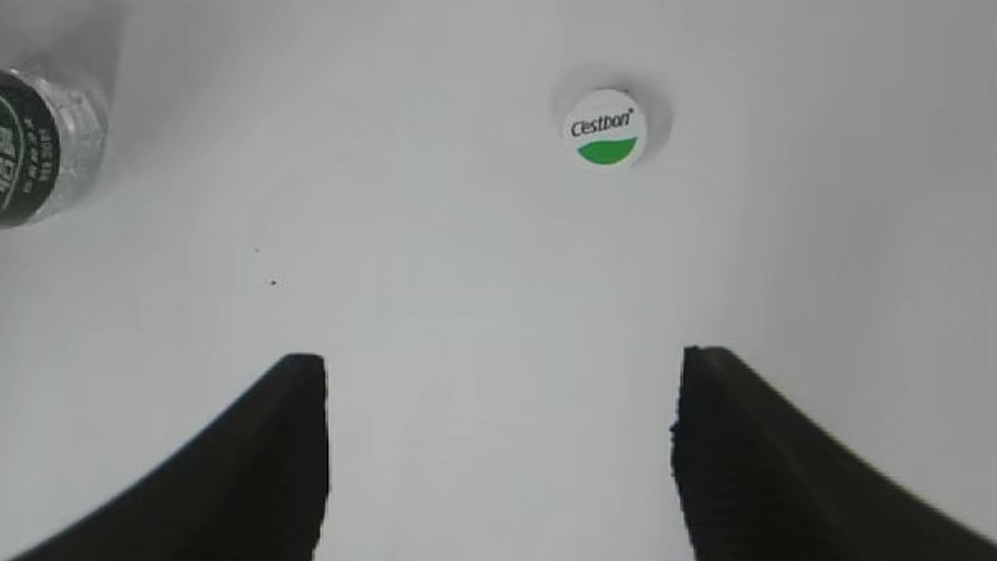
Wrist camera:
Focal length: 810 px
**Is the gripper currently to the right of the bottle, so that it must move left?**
yes

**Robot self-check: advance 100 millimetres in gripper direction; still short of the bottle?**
yes

